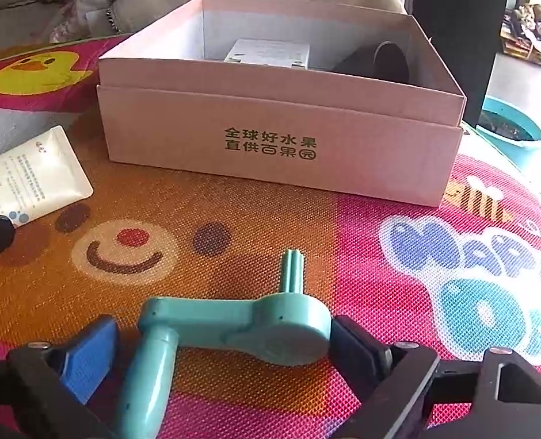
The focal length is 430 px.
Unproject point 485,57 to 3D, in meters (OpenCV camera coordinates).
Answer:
(0.564, -0.411, 0.951)

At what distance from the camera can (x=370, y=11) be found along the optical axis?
346 millimetres

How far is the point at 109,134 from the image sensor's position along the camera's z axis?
0.24 m

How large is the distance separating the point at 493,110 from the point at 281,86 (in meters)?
1.52

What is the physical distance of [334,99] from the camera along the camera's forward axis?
0.21m

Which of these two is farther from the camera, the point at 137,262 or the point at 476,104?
the point at 476,104

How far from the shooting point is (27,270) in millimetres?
180

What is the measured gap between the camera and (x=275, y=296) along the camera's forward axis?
0.14 meters

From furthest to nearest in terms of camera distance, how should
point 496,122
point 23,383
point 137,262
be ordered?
point 496,122, point 137,262, point 23,383

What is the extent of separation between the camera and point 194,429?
13.0 centimetres

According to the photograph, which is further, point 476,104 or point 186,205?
point 476,104

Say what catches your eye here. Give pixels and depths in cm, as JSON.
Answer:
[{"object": "white packet", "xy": [267, 53], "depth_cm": 34.7}, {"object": "teal crank handle", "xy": [245, 323], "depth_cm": 14.1}]

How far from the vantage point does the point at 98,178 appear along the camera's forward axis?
23.9 cm

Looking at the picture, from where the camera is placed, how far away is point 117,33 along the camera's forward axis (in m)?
0.52

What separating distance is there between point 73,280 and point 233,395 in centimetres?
9.1

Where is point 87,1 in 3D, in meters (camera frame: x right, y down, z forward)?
(-0.255, -0.316, 0.517)

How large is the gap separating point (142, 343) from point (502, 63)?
118.68 inches

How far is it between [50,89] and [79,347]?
0.33 metres
